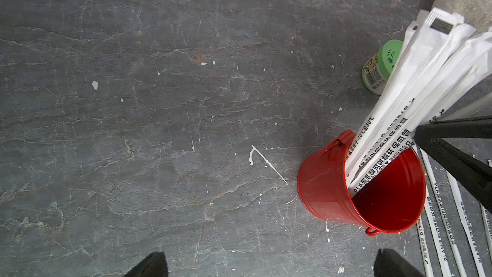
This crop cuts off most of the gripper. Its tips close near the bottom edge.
To point right at the green-lidded jar seen at x=378, y=67, I need to shift 163 millimetres to the right and 30 millimetres up.
The forward distance from the fingertips along the gripper's pointing direction to the green-lidded jar seen at x=378, y=67 is 286 millimetres.
